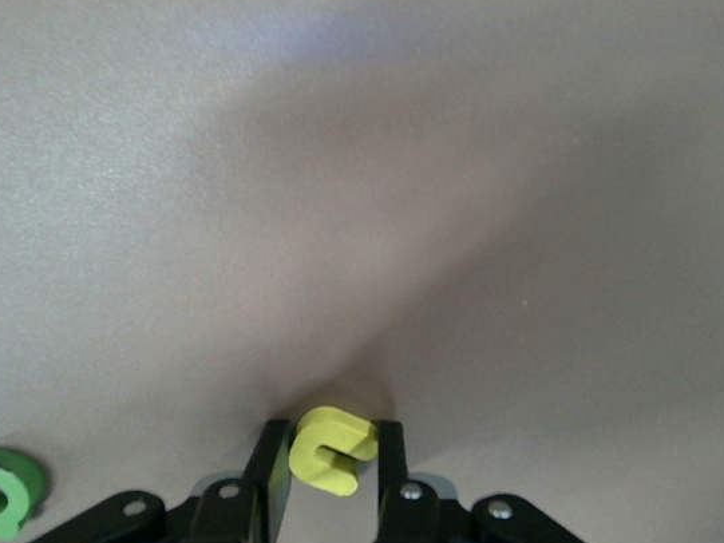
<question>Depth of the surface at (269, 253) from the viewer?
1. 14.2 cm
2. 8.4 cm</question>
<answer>1</answer>
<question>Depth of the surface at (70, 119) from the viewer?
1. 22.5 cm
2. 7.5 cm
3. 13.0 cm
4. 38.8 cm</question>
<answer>3</answer>
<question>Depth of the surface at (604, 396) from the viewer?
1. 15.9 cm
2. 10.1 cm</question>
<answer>1</answer>
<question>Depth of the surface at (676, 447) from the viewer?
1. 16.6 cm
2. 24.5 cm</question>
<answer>1</answer>
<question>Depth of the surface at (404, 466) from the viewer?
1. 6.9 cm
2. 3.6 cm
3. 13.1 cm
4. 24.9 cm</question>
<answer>3</answer>
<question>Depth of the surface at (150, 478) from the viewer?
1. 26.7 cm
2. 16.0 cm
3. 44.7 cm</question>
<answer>2</answer>
